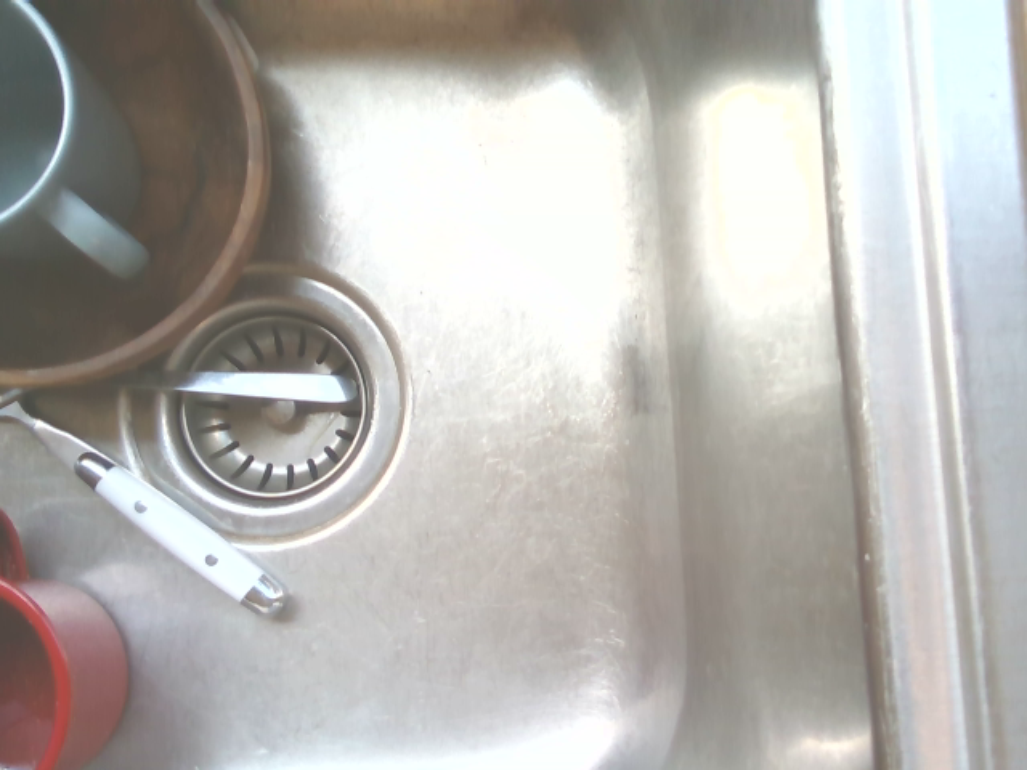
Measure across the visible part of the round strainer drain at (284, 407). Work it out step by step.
Actual size ≈ 7.6 cm
Edge pixels: (182, 407), (365, 407)
Size in pixels = 365 − 182 = 183 px
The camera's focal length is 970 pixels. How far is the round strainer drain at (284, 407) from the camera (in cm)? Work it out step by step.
Distance = focal length × actual size / size in pixels = 970 × 7.6 / 183 = 40.3 cm
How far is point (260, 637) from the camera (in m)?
0.395
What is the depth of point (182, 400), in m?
0.406
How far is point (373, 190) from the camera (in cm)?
40.9
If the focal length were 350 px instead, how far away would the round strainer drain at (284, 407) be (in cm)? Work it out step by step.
Distance = focal length × actual size / size in pixels = 350 × 7.6 / 183 = 14.5 cm
